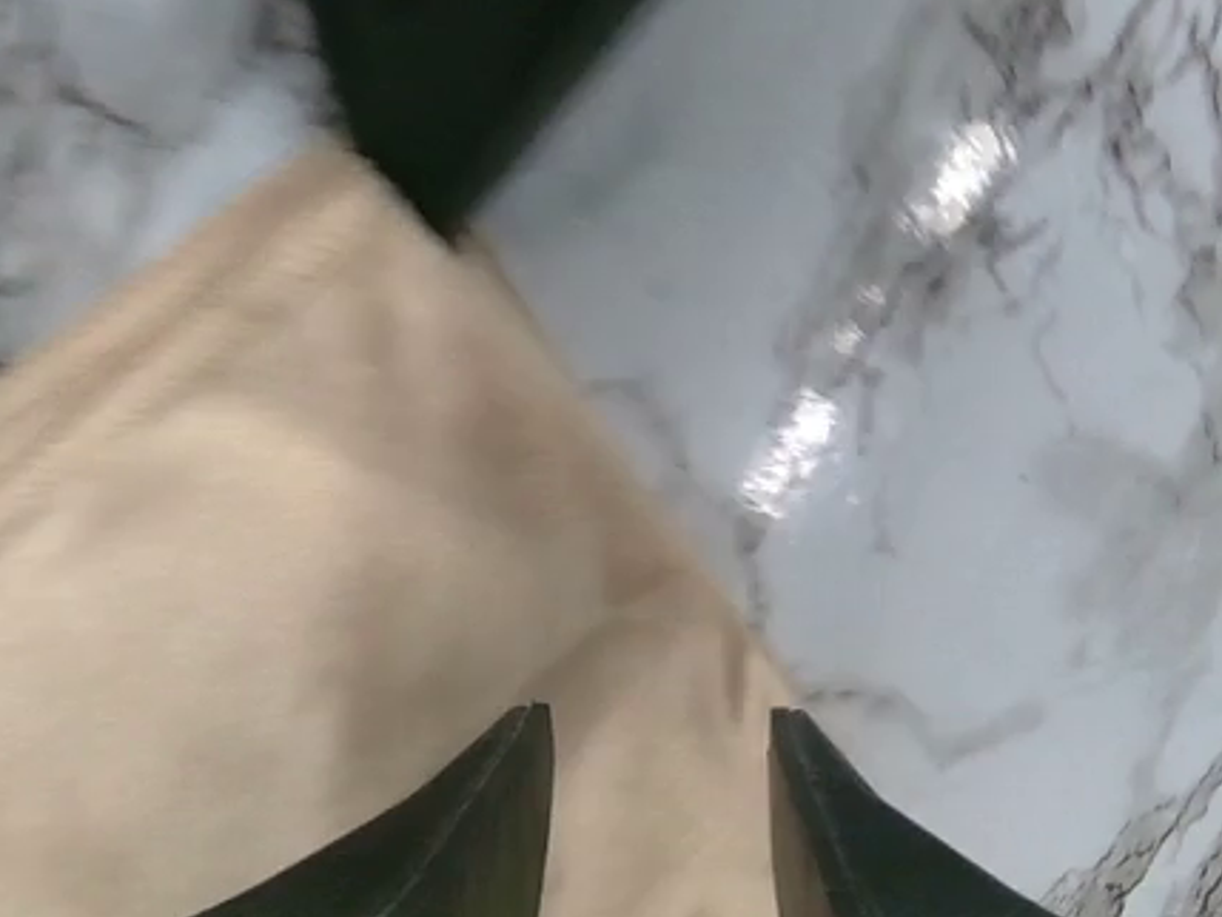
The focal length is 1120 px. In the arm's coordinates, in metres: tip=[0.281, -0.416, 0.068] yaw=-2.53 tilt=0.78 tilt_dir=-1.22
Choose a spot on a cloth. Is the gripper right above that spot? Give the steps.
Cloth: at (206, 579)
Going straight down, the gripper lands at: (600, 667)
Gap right in the image ≈ -0.063 m
Gap up in the image ≈ 0.018 m
Image right, in the arm's axes = (cos(yaw), sin(yaw)) = (cos(-2.53), sin(-2.53)) = (-0.819, -0.574)
Image up, in the arm's axes = (-sin(yaw), cos(yaw)) = (0.574, -0.819)
Move = gap right × image right + gap up × image up = -0.063 × (-0.819, -0.574) + 0.018 × (0.574, -0.819) = (0.062, 0.021) m
Goal = tip + move = (0.281, -0.416) + (0.062, 0.021) = (0.343, -0.395) m
Length of the move = √(0.062² + 0.021²) = 0.065 m
Lined up (within 0.02 m)? 0.065 ≥ 0.02, so no
